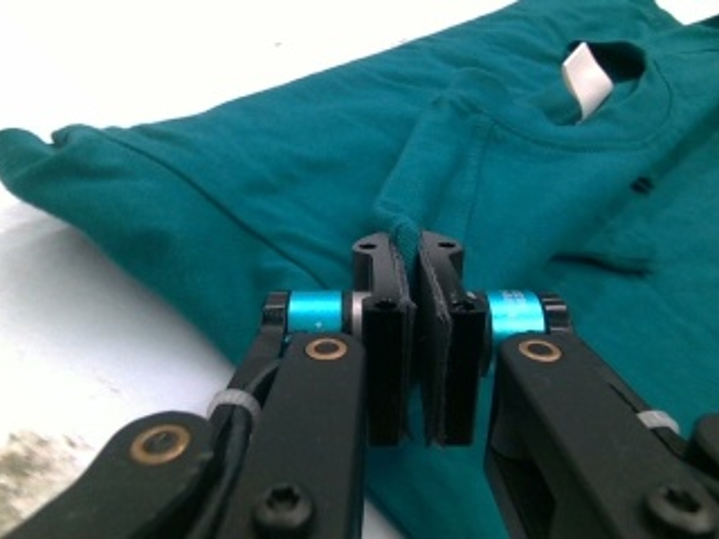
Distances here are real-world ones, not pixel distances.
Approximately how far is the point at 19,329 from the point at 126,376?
34mm

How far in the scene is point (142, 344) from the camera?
0.134 meters

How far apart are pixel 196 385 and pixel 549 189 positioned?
5.46 inches

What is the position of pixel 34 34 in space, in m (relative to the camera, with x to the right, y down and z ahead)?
(-0.152, -0.110, 0.227)

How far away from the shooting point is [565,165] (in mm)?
191

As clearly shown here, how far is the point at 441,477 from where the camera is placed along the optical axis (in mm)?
101

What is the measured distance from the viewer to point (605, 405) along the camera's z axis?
62mm

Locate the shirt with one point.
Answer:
(162, 192)

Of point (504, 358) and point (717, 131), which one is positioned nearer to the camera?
point (504, 358)

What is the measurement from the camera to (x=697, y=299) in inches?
6.88

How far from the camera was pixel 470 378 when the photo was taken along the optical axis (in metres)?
0.083

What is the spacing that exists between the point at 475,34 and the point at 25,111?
0.735ft

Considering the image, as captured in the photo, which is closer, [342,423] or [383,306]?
[342,423]

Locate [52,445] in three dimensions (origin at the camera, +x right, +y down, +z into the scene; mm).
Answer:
(-72, 42, 114)

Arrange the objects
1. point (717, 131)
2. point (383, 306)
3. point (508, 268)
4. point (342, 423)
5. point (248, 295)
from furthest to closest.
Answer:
point (717, 131)
point (508, 268)
point (248, 295)
point (383, 306)
point (342, 423)

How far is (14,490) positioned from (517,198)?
0.555 ft

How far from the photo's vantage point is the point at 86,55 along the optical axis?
0.222 metres

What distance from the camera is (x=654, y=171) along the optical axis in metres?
0.221
